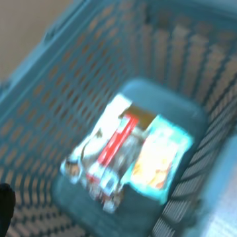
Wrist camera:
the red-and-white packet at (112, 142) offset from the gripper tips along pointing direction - 318 mm.
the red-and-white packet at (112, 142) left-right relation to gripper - Left.
